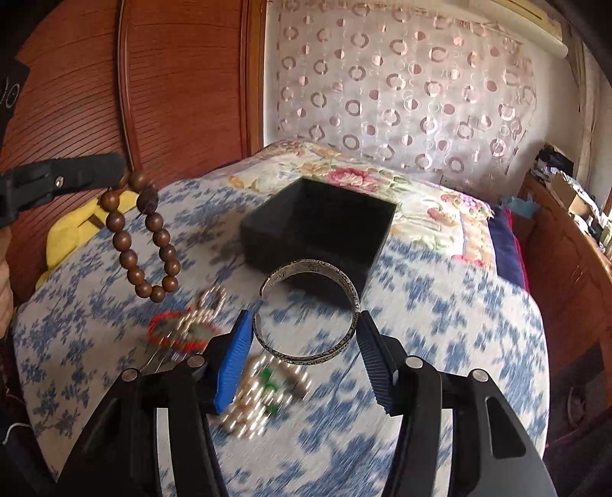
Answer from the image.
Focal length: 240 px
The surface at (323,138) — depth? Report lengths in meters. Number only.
1.96
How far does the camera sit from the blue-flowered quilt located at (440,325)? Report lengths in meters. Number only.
0.20
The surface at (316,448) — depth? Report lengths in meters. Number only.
0.12
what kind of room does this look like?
it looks like a bedroom, with a bed by a curtained window.
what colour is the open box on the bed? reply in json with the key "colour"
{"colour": "black"}
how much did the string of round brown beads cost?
the photo can't tell you what the brown beads cost.
